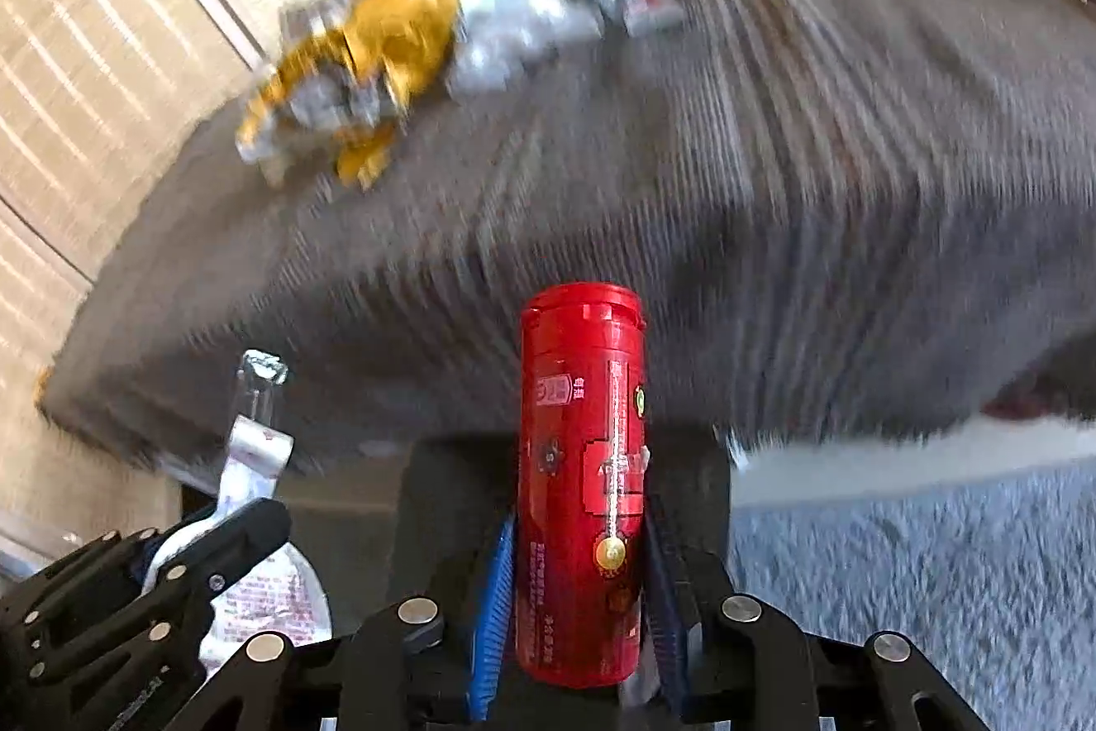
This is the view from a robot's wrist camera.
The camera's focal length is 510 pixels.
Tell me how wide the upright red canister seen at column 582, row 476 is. roughly 1.1 inches
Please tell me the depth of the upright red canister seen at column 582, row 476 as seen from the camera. roughly 3.8 inches
